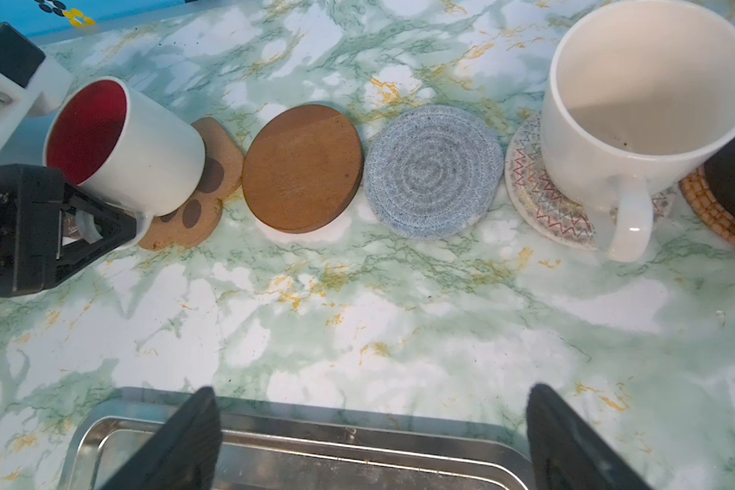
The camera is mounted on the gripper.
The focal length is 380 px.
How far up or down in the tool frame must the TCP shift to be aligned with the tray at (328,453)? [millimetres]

Down by 171 millimetres.

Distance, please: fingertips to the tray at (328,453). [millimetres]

195 millimetres.

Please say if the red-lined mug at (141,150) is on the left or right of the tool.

Left.

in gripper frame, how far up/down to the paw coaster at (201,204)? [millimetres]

Down by 81 millimetres.

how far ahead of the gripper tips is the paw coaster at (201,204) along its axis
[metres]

0.244 metres.

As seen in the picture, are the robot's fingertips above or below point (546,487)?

Above.

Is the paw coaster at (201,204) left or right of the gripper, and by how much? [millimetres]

Left by 149 millimetres.

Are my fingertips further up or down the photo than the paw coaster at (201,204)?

Down.

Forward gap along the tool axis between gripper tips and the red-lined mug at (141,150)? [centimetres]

19.6 centimetres.

